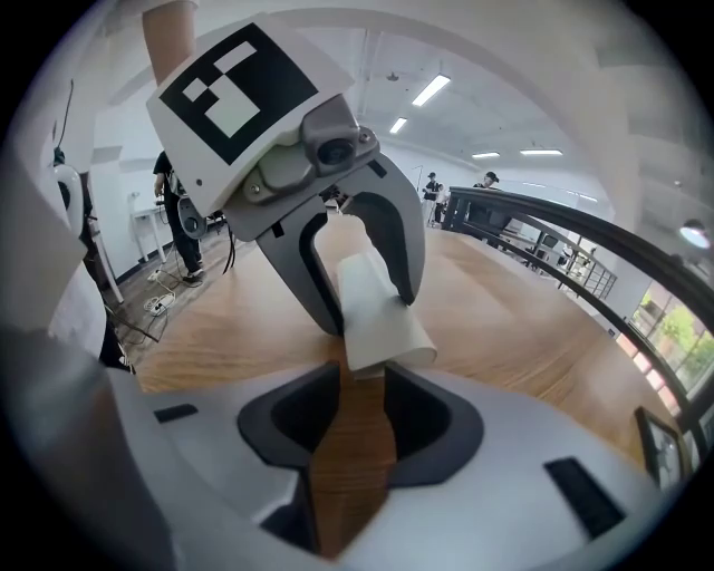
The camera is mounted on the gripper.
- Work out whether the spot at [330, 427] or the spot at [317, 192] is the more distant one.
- The spot at [317, 192].
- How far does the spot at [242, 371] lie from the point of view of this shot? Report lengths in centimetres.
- 10.3 cm.
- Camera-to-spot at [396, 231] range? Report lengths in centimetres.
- 13.3 cm.
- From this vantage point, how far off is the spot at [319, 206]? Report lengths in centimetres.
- 11.2 cm.
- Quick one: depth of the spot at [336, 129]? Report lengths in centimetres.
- 7.8 cm.
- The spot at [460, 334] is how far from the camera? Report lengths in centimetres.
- 16.9 cm.
